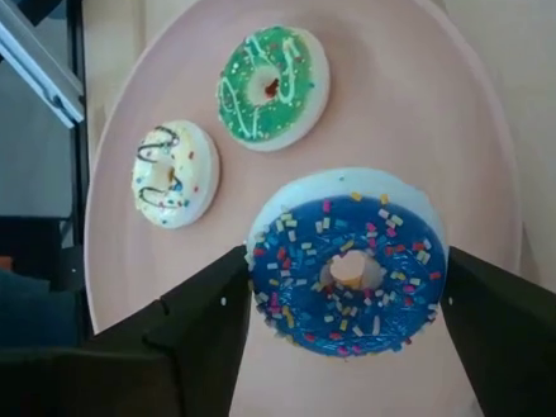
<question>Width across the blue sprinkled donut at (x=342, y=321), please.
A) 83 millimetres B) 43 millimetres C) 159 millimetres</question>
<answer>B) 43 millimetres</answer>
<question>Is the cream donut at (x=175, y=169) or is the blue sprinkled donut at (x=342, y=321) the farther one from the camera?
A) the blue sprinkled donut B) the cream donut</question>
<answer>B) the cream donut</answer>
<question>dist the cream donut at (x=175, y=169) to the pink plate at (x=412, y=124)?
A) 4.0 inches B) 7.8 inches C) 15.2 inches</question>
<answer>A) 4.0 inches</answer>
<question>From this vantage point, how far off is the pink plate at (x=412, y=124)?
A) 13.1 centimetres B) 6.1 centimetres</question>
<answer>A) 13.1 centimetres</answer>
